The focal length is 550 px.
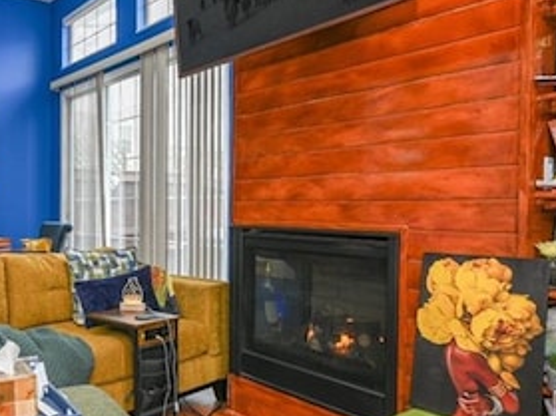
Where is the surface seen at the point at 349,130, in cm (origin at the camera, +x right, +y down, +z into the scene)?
(28, -34, 268)

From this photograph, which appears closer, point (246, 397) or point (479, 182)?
point (479, 182)

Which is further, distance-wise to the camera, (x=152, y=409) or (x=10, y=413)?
(x=152, y=409)

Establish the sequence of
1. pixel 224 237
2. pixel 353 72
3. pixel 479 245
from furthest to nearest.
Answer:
pixel 224 237 > pixel 353 72 > pixel 479 245

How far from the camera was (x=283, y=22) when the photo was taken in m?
2.62

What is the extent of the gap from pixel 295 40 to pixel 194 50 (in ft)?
1.86

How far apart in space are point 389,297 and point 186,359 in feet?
3.80

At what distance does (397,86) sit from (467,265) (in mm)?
793

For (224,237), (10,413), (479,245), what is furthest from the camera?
(224,237)

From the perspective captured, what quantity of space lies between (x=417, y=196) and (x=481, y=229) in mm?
279

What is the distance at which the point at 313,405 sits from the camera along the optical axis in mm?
2707

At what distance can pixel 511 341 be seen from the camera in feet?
7.01

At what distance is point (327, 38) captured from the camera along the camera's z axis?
109 inches

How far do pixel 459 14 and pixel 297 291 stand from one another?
1383 millimetres

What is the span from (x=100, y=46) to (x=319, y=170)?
4104mm

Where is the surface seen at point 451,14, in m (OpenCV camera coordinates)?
(0.61, -0.72, 2.41)

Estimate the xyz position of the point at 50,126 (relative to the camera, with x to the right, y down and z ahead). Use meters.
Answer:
(-2.76, -1.01, 6.39)

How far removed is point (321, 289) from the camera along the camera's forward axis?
2831 mm

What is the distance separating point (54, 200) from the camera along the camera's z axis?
6.36 metres

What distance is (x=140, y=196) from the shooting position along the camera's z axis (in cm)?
497

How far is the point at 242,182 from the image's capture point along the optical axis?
315 cm

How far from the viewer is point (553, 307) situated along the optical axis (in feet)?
7.65

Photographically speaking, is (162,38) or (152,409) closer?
(152,409)
